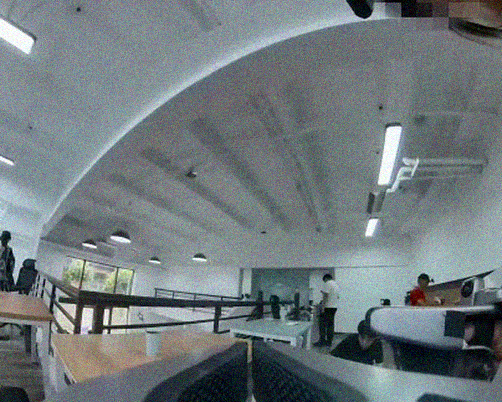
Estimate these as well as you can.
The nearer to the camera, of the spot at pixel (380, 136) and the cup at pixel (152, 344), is the cup at pixel (152, 344).
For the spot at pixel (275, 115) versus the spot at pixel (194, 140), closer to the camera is the spot at pixel (275, 115).
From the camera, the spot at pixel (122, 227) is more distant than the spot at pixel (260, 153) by 2.86 m.
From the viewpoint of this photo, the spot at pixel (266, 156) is 3.75 m away.
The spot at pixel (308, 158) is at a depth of 3.43 m.
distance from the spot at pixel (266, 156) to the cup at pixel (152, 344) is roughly 3.52 m
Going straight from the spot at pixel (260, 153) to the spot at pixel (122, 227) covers 6.20 m.
